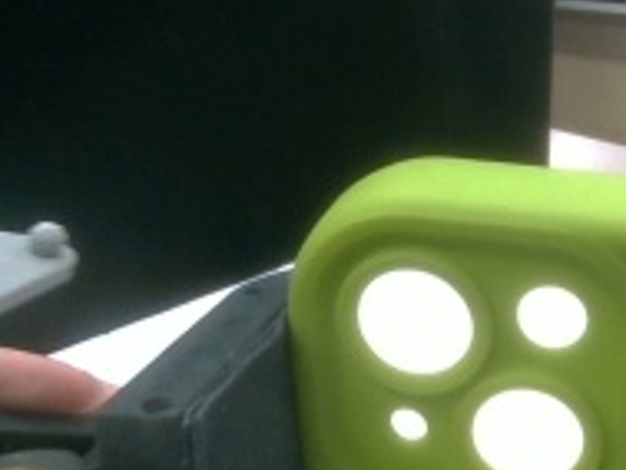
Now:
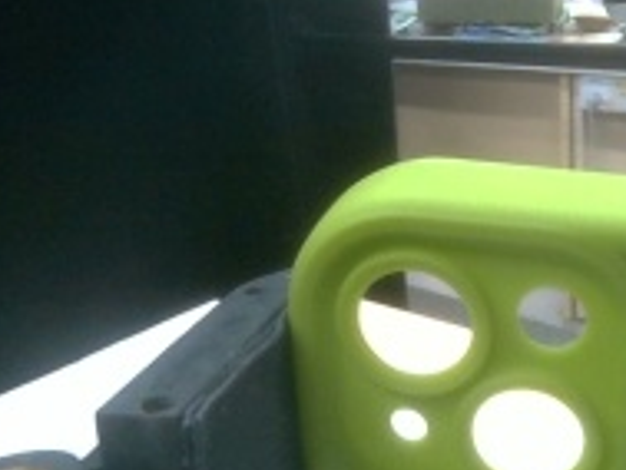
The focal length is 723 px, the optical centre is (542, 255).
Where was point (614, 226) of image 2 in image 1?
moved
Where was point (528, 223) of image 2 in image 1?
moved
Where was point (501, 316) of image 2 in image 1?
moved
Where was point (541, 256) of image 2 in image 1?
moved
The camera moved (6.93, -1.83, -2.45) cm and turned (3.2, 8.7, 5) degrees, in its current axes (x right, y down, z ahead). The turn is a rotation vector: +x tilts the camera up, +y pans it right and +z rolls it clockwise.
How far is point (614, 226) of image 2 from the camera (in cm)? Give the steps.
Same point in image 1: it moved, so can't triangulate
Depth ≈ 6.6 cm
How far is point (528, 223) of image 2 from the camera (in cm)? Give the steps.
Same point in image 1: it moved, so can't triangulate
Depth ≈ 6.6 cm
